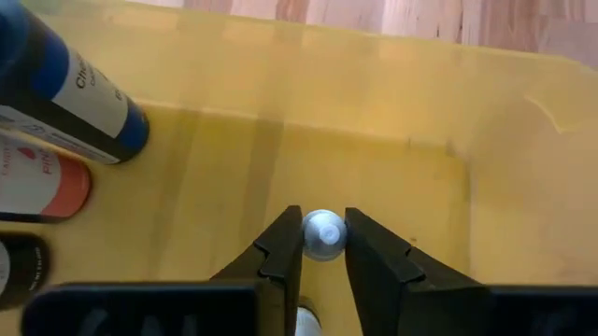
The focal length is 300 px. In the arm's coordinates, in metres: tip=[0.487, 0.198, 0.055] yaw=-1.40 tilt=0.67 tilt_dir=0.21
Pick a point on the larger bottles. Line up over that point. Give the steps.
Larger bottles: at (71, 89)
Going straight down, the gripper lands at: (329, 223)
Error right in the image ≈ -0.085 m
Error up in the image ≈ 0.040 m
Image right, in the arm's axes = (cos(yaw), sin(yaw)) = (cos(-1.40), sin(-1.40)) = (0.170, -0.985)
Image up, in the arm's axes = (-sin(yaw), cos(yaw)) = (0.985, 0.170)
Move = error right × image right + error up × image up = -0.085 × (0.170, -0.985) + 0.040 × (0.985, 0.170) = (0.025, 0.091) m
Goal = tip + move = (0.487, 0.198) + (0.025, 0.091) = (0.512, 0.289) m
Length of the move = √(0.025² + 0.091²) = 0.094 m
Lined up before moving (within 0.02 m)? 0.094 ≥ 0.02, so no
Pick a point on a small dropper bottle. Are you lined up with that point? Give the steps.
Small dropper bottle: at (325, 232)
Going straight down, the gripper lands at: (329, 223)
Error right in the image ≈ -0.002 m
Error up in the image ≈ -0.006 m
Image right, in the arm's axes = (cos(yaw), sin(yaw)) = (cos(-1.40), sin(-1.40)) = (0.170, -0.985)
Image up, in the arm's axes = (-sin(yaw), cos(yaw)) = (0.985, 0.170)
Move = error right × image right + error up × image up = -0.002 × (0.170, -0.985) + (-0.006) × (0.985, 0.170) = (-0.006, 0.001) m
Goal = tip + move = (0.487, 0.198) + (-0.006, 0.001) = (0.481, 0.199) m
Length of the move = √((-0.006)² + 0.001²) = 0.006 m
Lined up (within 0.02 m)? 0.006 < 0.02, so yes
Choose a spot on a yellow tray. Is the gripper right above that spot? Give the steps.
Yellow tray: at (486, 177)
Going straight down, the gripper lands at: (329, 223)
Error right in the image ≈ 0.084 m
Error up in the image ≈ 0.028 m
Image right, in the arm's axes = (cos(yaw), sin(yaw)) = (cos(-1.40), sin(-1.40)) = (0.170, -0.985)
Image up, in the arm's axes = (-sin(yaw), cos(yaw)) = (0.985, 0.170)
Move = error right × image right + error up × image up = 0.084 × (0.170, -0.985) + 0.028 × (0.985, 0.170) = (0.042, -0.078) m
Goal = tip + move = (0.487, 0.198) + (0.042, -0.078) = (0.529, 0.120) m
Length of the move = √(0.042² + (-0.078)²) = 0.089 m
Lined up (within 0.02 m)? 0.089 ≥ 0.02, so no
